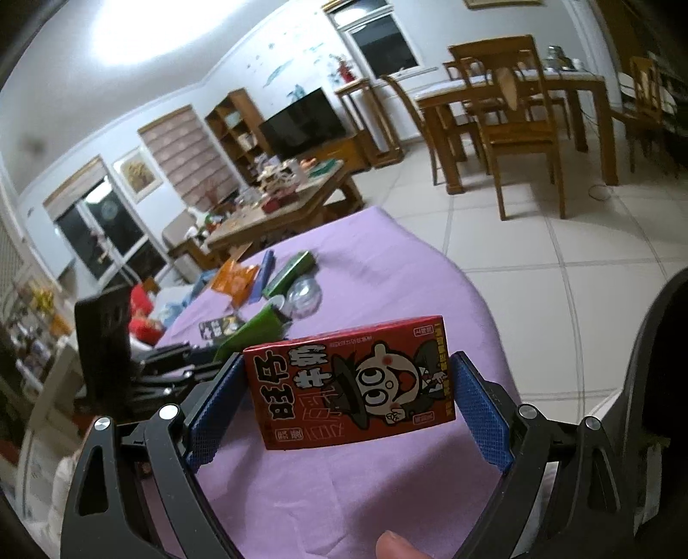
**Tell which is farther away: the red milk carton at (x=353, y=387) or the coffee table at (x=295, y=207).
(a) the coffee table (b) the red milk carton**
a

**Tell me if the spot at pixel (x=401, y=375) is beyond 0.08 metres from the camera.
(a) No (b) Yes**
b

**Estimate how far from the lens the spot at pixel (x=221, y=185) is.
(a) 2.0 metres (b) 7.3 metres (c) 3.8 metres (d) 13.8 metres**
c

**Does the camera see the spot at pixel (x=451, y=371) from a shorter distance than the spot at pixel (x=191, y=160)?
(a) Yes (b) No**
a

**What distance separates the spot at pixel (x=177, y=128) from the camera?
(a) 3.1 metres (b) 5.6 metres**
a

**How far does the spot at pixel (x=117, y=280) lie from the point of view of this shot?
(a) 0.9 metres (b) 2.6 metres (c) 1.5 metres**
b

**Could you work out the distance between the coffee table at (x=295, y=207) and the red milk carton at (x=353, y=387)?
(a) 3.3 metres (b) 1.8 metres (c) 1.0 metres (d) 6.1 metres**
b

